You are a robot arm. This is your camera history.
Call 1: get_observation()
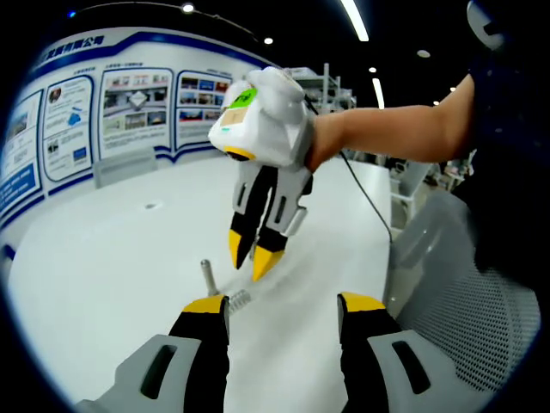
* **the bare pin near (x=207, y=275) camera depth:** 19.1 cm
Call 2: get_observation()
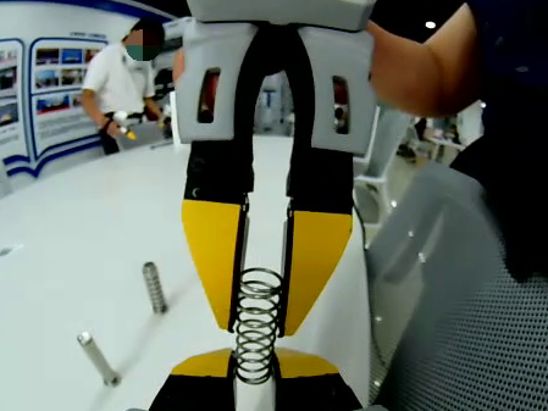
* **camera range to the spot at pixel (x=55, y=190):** 61.1 cm
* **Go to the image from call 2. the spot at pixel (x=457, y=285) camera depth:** 17.6 cm
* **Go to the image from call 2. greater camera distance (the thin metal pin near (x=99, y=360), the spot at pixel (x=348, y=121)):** the thin metal pin near (x=99, y=360)
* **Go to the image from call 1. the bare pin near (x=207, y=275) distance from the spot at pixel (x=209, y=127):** 264.0 cm
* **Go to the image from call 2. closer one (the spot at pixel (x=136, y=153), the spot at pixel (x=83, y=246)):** the spot at pixel (x=83, y=246)
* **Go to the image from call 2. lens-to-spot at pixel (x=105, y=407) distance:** 11.9 cm
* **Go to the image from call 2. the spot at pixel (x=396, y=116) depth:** 114.7 cm
